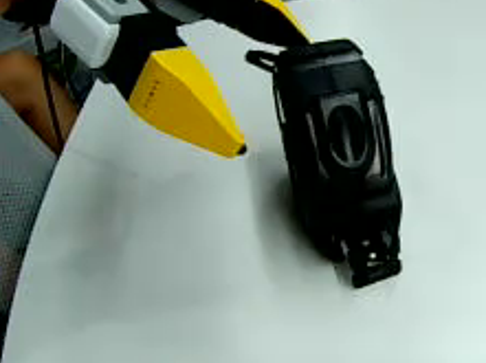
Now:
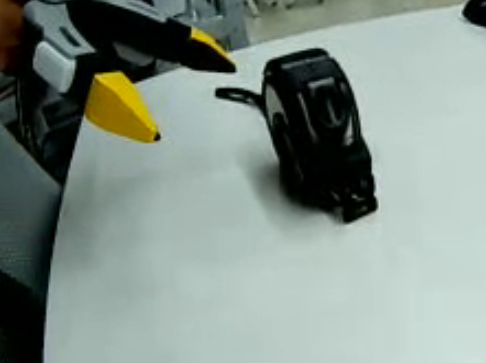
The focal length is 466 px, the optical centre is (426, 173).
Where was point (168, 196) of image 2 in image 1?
[157, 199]
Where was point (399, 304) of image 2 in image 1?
out of view
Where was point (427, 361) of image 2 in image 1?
out of view
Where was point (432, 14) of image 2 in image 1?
out of view
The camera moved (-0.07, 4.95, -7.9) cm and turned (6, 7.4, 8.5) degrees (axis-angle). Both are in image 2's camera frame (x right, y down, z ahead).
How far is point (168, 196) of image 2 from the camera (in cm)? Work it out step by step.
Match in image 1: (157, 199)
Lens distortion: too large to triangulate
Depth by eye ≈ 30.1 cm
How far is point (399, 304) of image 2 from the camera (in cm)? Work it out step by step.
Match in image 1: out of view, so can't triangulate
Depth by eye ≈ 21.9 cm
